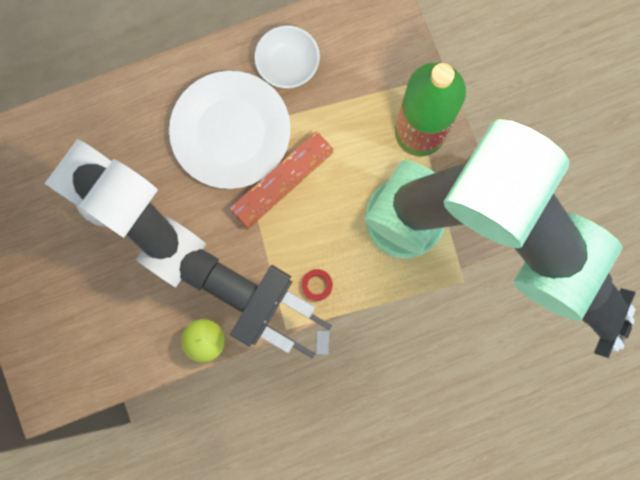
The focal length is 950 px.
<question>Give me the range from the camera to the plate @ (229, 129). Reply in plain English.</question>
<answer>Maybe 1.63 m.</answer>
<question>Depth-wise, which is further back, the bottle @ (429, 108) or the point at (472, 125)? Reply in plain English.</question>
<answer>The point at (472, 125) lies farther out.</answer>
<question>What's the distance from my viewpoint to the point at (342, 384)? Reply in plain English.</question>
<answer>2.41 m from the camera.</answer>
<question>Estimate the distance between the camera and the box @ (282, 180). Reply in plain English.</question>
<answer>1.58 m from the camera.</answer>
